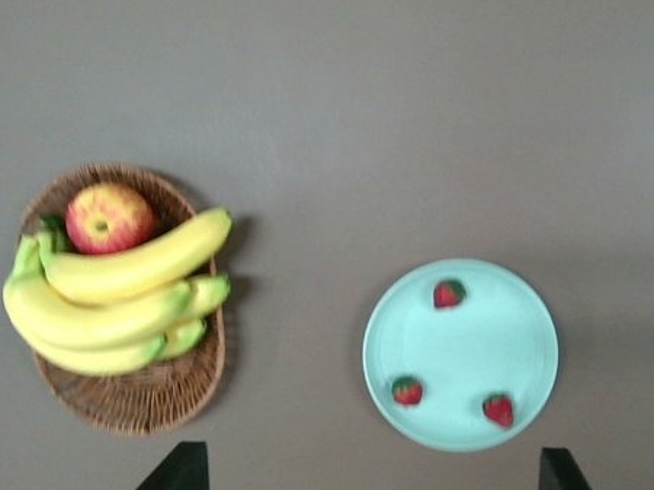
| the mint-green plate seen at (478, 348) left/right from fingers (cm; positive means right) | +8.2 |
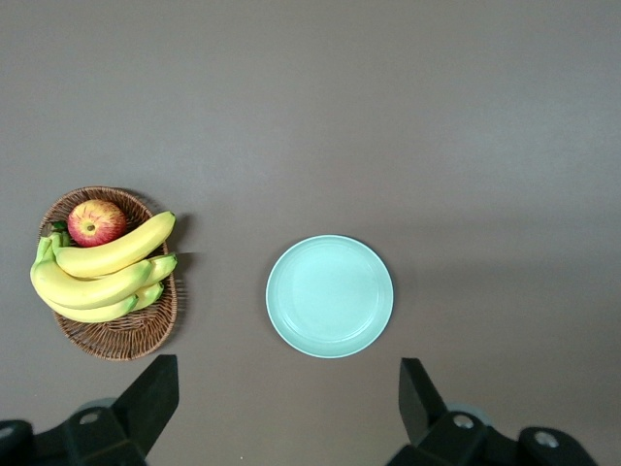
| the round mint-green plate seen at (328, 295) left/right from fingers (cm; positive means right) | +3.4 |
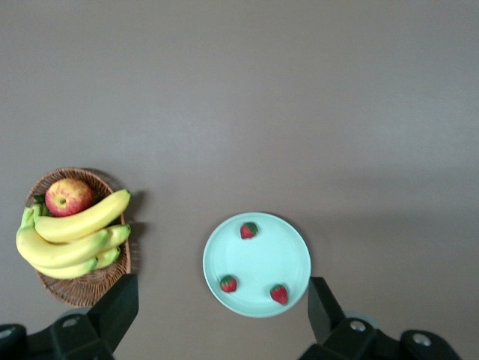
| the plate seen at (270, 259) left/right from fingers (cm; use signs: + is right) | +6.4 |
